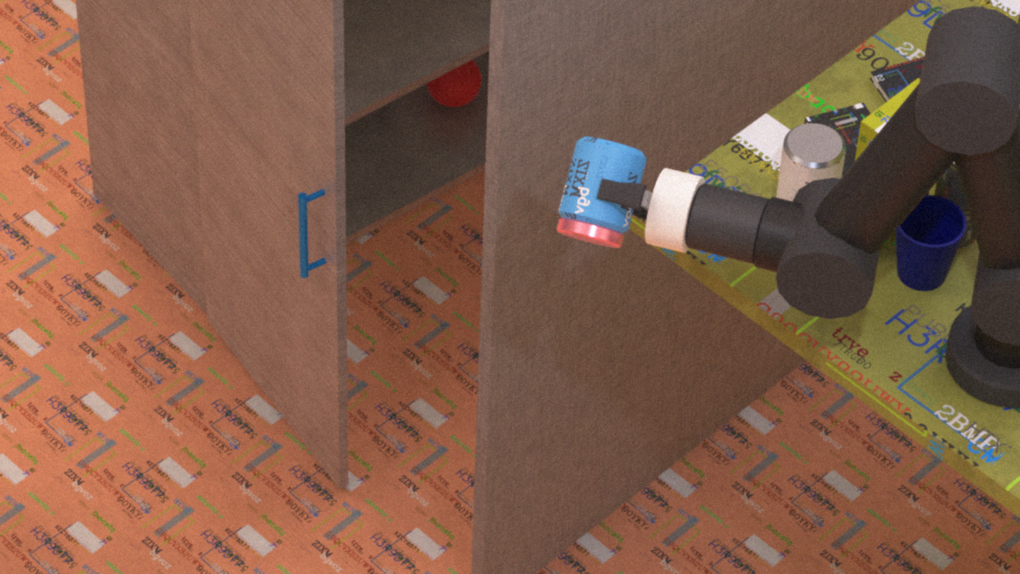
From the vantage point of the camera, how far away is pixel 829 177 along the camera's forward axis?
11.542ft

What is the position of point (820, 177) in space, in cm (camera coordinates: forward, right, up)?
(351.3, 32.6, 11.5)

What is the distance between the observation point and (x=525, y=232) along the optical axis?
3.882m

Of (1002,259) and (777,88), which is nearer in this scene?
(1002,259)

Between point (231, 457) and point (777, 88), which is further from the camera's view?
point (231, 457)

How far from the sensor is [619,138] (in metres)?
3.921

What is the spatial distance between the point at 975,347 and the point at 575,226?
437 millimetres

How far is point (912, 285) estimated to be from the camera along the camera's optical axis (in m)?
3.547

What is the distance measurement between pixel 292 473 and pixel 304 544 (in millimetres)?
122

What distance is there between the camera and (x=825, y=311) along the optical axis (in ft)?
11.040

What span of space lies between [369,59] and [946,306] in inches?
54.25

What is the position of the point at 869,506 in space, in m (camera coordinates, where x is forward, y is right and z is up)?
(4.525, 0.487, -0.297)

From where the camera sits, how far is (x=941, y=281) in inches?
139.67

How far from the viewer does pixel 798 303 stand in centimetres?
336.5

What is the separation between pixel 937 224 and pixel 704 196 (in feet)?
1.026

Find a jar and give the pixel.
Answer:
[585, 188]

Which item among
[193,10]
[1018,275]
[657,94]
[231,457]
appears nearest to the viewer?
[1018,275]

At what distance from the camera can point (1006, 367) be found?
11.274ft
